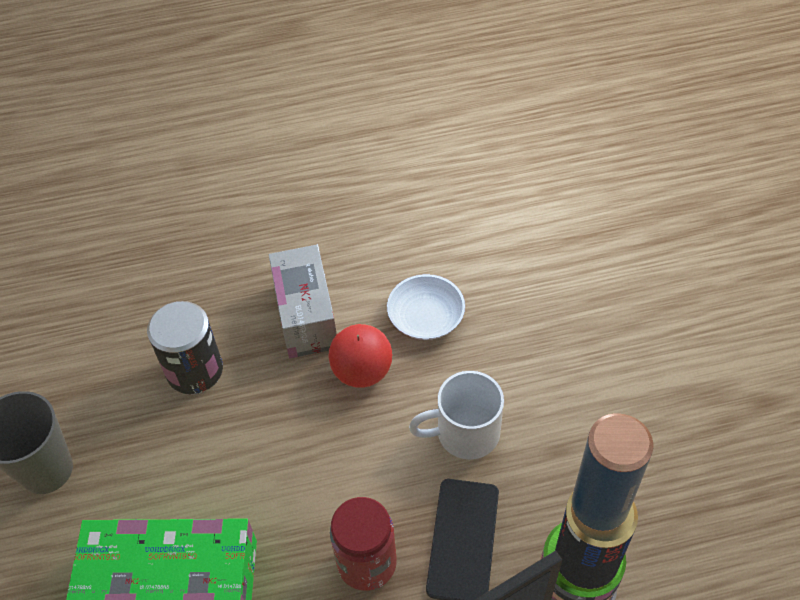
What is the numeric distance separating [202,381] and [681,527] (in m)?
0.604

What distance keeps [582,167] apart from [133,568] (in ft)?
2.760

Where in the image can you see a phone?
(462, 540)

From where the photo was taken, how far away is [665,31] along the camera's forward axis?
5.367 ft

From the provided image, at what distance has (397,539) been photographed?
114.8 cm

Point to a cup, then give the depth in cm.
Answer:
(26, 435), 119.9 cm

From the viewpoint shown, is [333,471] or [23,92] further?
[23,92]

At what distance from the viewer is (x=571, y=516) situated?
0.919 m

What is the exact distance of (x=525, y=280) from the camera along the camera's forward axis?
4.444 feet

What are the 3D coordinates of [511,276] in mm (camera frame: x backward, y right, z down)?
(-1359, 153, -32)

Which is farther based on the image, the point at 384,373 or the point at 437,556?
the point at 384,373

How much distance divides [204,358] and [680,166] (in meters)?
0.749

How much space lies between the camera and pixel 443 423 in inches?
45.87

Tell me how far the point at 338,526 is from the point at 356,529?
0.019 metres

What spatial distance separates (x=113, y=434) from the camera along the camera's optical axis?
1.239 meters

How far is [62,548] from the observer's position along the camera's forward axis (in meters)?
1.155

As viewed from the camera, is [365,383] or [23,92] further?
[23,92]

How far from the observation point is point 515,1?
1.692 meters

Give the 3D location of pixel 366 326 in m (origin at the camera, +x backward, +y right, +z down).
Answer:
(-1.240, -0.042, 0.033)
